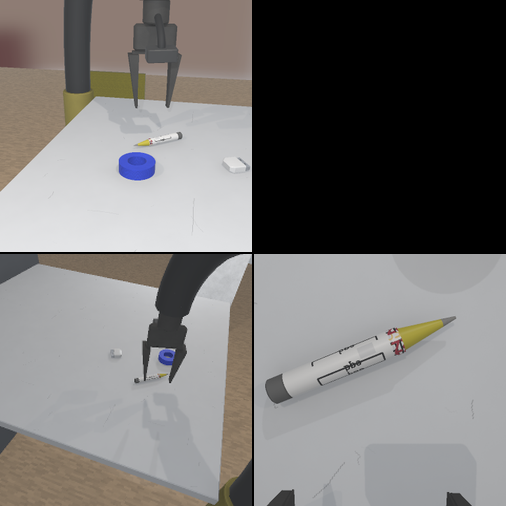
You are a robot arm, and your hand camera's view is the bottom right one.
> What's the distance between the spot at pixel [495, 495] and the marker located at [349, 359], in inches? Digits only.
4.9
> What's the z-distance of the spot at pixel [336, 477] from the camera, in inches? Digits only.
6.9
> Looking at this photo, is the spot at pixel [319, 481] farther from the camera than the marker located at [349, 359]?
yes
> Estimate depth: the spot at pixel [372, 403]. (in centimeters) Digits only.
17.0
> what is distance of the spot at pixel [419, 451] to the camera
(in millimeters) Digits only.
175
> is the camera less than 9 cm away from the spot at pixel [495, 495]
no
